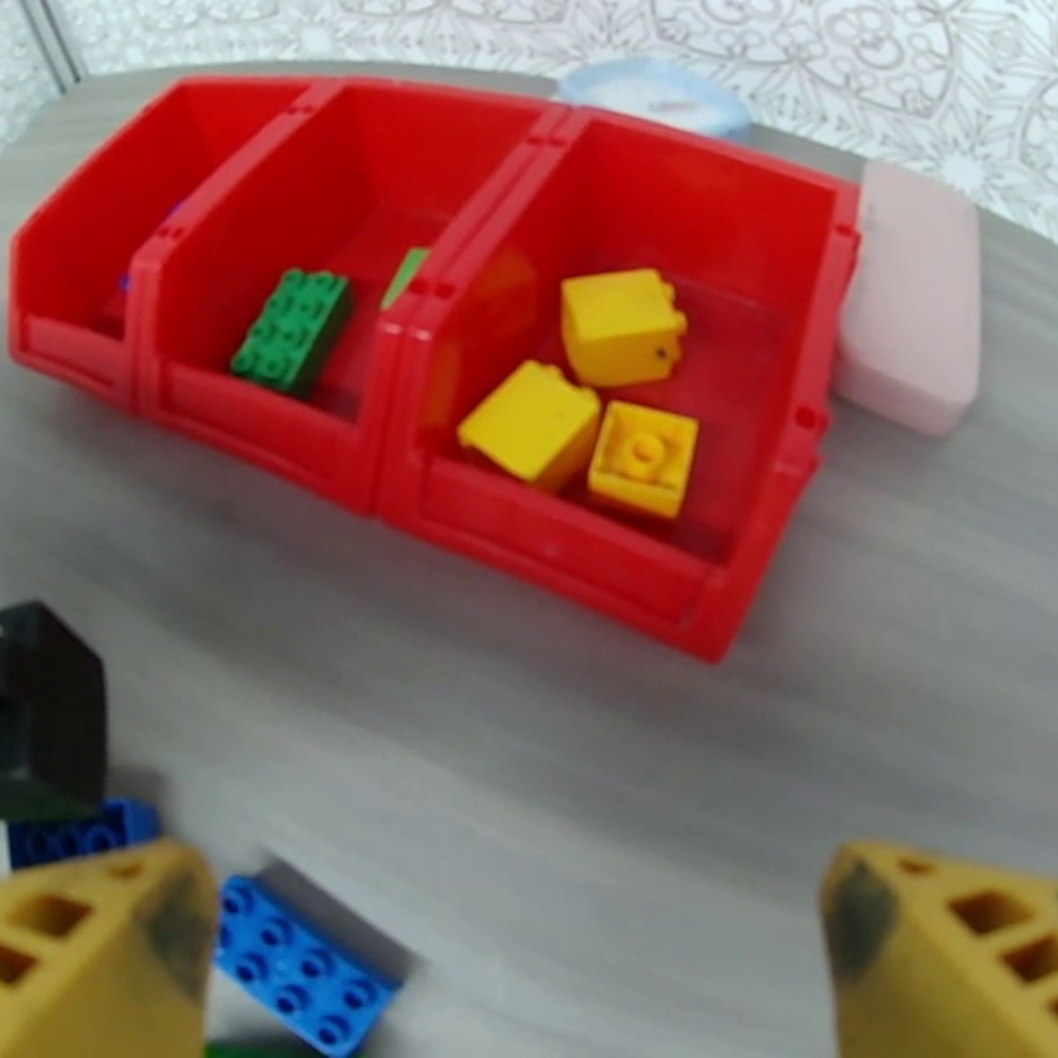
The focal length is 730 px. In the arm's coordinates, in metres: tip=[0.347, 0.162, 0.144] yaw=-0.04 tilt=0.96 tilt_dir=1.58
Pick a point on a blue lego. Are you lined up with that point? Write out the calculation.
Blue lego: at (326, 997)
Going straight down, the gripper lands at: (569, 889)
Gap right in the image: about -0.073 m
Gap up in the image: about -0.039 m
Image right, in the arm's axes = (cos(yaw), sin(yaw)) = (cos(-0.04), sin(-0.04)) = (0.999, -0.040)
Image up, in the arm's axes = (-sin(yaw), cos(yaw)) = (0.040, 0.999)
Move = gap right * image right + gap up * image up = -0.073 * (0.999, -0.040) + (-0.039) * (0.040, 0.999) = (-0.074, -0.036) m
New position = tip + move = (0.347, 0.162) + (-0.074, -0.036) = (0.273, 0.126) m
Length of the move = sqrt((-0.074)^2 + (-0.036)^2) = 0.082 m
Lined up (within 0.02 m)? 0.082 >= 0.02, so no
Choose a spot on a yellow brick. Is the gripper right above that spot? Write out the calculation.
Yellow brick: at (540, 420)
Going straight down, the gripper lands at: (569, 889)
Gap right in the image: about -0.005 m
Gap up in the image: about 0.148 m
Image right, in the arm's axes = (cos(yaw), sin(yaw)) = (cos(-0.04), sin(-0.04)) = (0.999, -0.040)
Image up, in the arm's axes = (-sin(yaw), cos(yaw)) = (0.040, 0.999)
Move = gap right * image right + gap up * image up = -0.005 * (0.999, -0.040) + 0.148 * (0.040, 0.999) = (0.001, 0.148) m
New position = tip + move = (0.347, 0.162) + (0.001, 0.148) = (0.348, 0.310) m
Length of the move = sqrt(0.001^2 + 0.148^2) = 0.148 m
Lined up (within 0.02 m)? 0.148 >= 0.02, so no
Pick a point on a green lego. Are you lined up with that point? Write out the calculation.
Green lego: at (293, 336)
Going straight down, the gripper lands at: (569, 889)
Gap right in the image: about -0.106 m
Gap up in the image: about 0.206 m
Image right, in the arm's axes = (cos(yaw), sin(yaw)) = (cos(-0.04), sin(-0.04)) = (0.999, -0.040)
Image up, in the arm's axes = (-sin(yaw), cos(yaw)) = (0.040, 0.999)
Move = gap right * image right + gap up * image up = -0.106 * (0.999, -0.040) + 0.206 * (0.040, 0.999) = (-0.098, 0.210) m
New position = tip + move = (0.347, 0.162) + (-0.098, 0.210) = (0.249, 0.372) m
Length of the move = sqrt((-0.098)^2 + 0.210^2) = 0.232 m
Lined up (within 0.02 m)? 0.232 >= 0.02, so no
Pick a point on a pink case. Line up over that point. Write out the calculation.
Pink case: at (912, 314)
Going straight down, the gripper lands at: (569, 889)
Gap right in the image: about 0.155 m
Gap up in the image: about 0.207 m
Image right, in the arm's axes = (cos(yaw), sin(yaw)) = (cos(-0.04), sin(-0.04)) = (0.999, -0.040)
Image up, in the arm's axes = (-sin(yaw), cos(yaw)) = (0.040, 0.999)
Move = gap right * image right + gap up * image up = 0.155 * (0.999, -0.040) + 0.207 * (0.040, 0.999) = (0.163, 0.201) m
New position = tip + move = (0.347, 0.162) + (0.163, 0.201) = (0.510, 0.363) m
Length of the move = sqrt(0.163^2 + 0.201^2) = 0.259 m
Lined up to begin with (within 0.02 m)? 0.259 >= 0.02, so no
